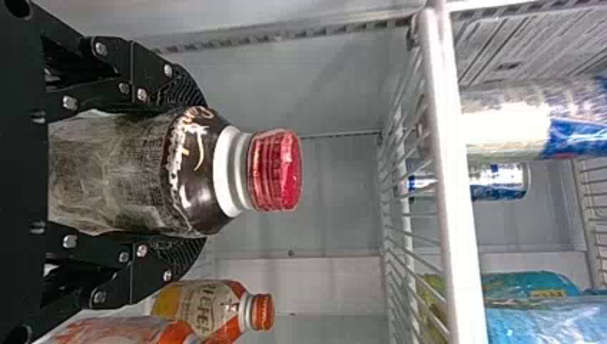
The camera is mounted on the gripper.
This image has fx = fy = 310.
depth order the point at (x=168, y=48) vs the point at (x=480, y=301) - farther	the point at (x=168, y=48)
the red-capped bottle at (x=108, y=172) distance from viewpoint	13.7 cm
distance camera to the point at (x=443, y=212)	14.8 cm
